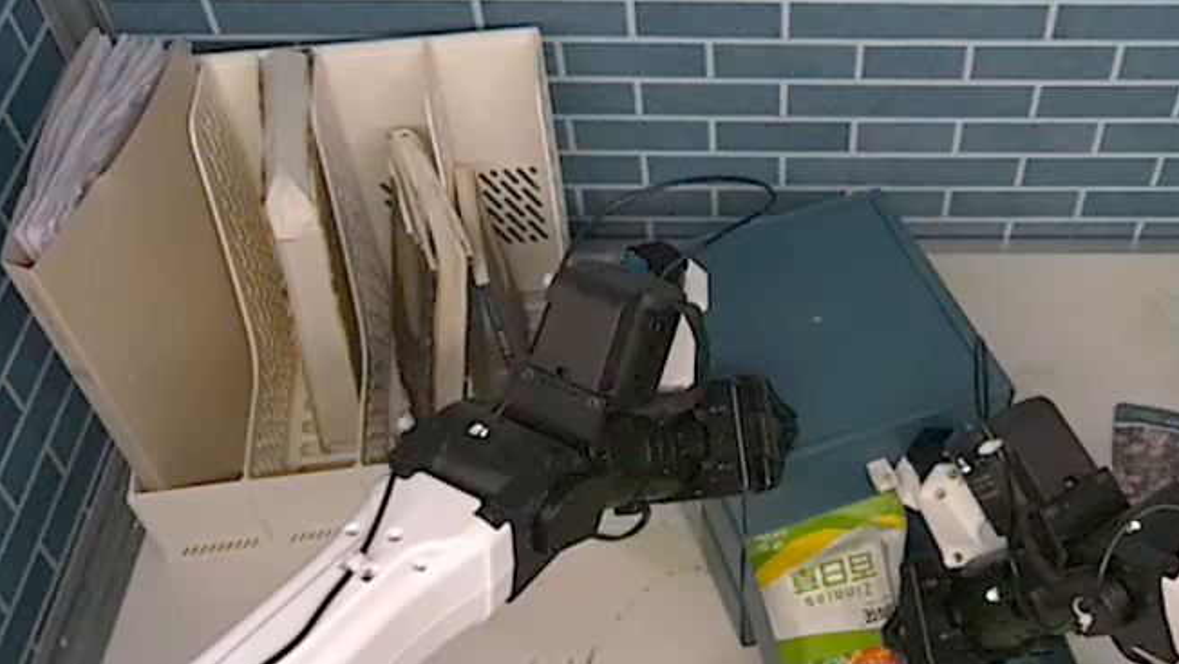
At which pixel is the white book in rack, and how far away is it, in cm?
(295, 199), 88.9 cm
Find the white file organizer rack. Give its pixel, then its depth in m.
(411, 227), 0.959 m
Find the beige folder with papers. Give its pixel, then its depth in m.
(122, 223), 0.847 m
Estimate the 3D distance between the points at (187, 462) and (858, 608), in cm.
49.9
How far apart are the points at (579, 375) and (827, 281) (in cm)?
30.6
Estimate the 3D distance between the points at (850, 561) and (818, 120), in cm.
43.5
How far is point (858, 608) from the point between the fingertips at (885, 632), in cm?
2.4
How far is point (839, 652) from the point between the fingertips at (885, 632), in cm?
3.4
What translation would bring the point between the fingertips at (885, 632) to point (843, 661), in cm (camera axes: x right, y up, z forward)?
-2.8, -1.8, -0.6
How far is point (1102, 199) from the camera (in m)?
1.230
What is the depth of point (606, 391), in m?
0.643
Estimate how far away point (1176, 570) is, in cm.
61.8
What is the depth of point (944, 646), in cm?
78.3
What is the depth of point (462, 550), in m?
0.552
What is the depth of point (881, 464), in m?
0.852
